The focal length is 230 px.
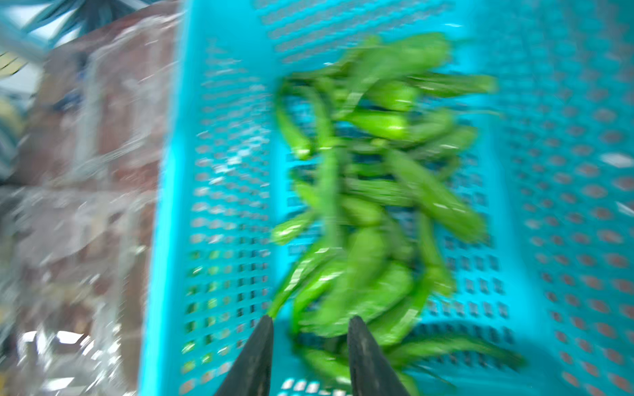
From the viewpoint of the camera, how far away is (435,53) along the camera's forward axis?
0.193 metres

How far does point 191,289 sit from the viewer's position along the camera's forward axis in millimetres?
151

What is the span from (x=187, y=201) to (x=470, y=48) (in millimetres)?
269

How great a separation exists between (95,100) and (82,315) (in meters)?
0.347

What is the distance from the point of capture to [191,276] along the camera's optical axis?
5.94 inches

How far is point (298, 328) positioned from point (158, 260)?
0.400ft

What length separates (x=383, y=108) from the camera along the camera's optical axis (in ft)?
0.688

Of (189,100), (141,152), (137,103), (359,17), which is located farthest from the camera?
(137,103)

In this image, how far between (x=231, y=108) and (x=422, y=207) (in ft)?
0.595

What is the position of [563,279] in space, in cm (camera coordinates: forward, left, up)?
(14.3, -14.8, -4.6)

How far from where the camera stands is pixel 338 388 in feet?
0.544

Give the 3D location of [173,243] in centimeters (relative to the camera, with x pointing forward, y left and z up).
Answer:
(14.4, 9.2, -2.7)

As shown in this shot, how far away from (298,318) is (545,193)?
19.4 centimetres

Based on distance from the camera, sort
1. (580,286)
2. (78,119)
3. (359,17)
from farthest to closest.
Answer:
(78,119)
(359,17)
(580,286)

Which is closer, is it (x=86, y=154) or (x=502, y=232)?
(x=502, y=232)

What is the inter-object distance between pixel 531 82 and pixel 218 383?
0.285m

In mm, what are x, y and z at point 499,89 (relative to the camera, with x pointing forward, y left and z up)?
(187, -145, 80)

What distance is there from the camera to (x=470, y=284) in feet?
0.588

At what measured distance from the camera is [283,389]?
17.2 centimetres

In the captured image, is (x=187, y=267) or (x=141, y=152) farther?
(x=141, y=152)

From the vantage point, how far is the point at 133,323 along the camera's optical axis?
10.79 inches

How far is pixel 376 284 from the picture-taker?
0.547ft
